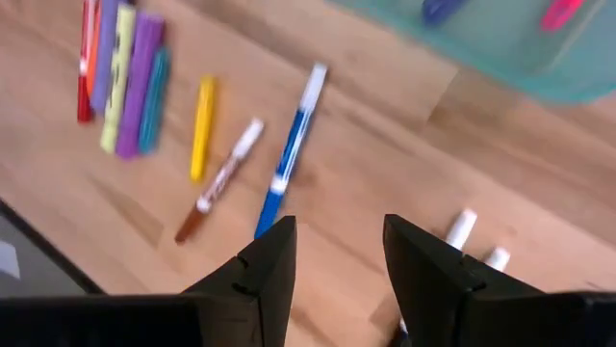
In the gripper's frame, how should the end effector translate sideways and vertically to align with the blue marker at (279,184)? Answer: Left by 3.4 centimetres, then down by 2.8 centimetres.
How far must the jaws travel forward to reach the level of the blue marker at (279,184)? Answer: 10.5 centimetres.
